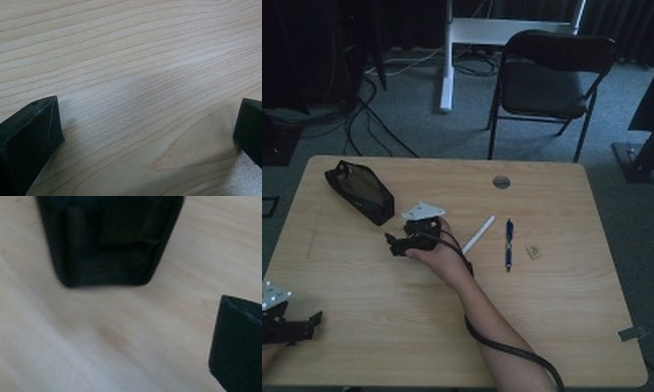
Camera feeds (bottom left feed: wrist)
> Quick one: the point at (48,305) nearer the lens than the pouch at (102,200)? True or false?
false
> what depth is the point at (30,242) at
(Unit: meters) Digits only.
0.226
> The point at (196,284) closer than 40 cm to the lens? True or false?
true
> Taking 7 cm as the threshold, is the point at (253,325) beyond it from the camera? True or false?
true
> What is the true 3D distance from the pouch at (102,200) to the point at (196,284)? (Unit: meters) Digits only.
0.086
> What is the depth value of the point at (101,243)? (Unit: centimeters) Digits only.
17.5
